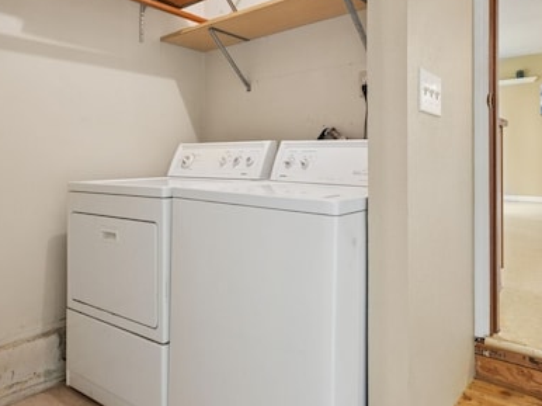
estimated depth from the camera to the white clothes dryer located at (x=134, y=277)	182.0 cm
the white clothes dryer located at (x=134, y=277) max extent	104.4 cm
